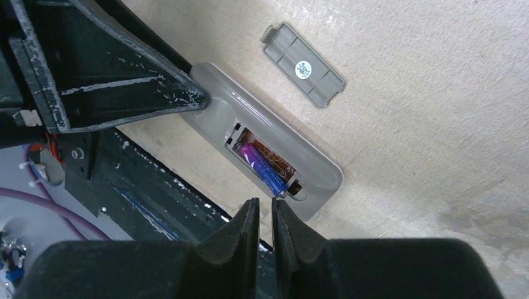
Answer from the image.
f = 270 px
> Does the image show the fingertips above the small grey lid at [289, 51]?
no
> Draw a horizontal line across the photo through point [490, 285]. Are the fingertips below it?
no
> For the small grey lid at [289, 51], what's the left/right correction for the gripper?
1.5 cm right
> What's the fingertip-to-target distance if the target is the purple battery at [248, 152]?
4.8 cm
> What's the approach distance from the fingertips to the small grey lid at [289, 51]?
8.4 cm
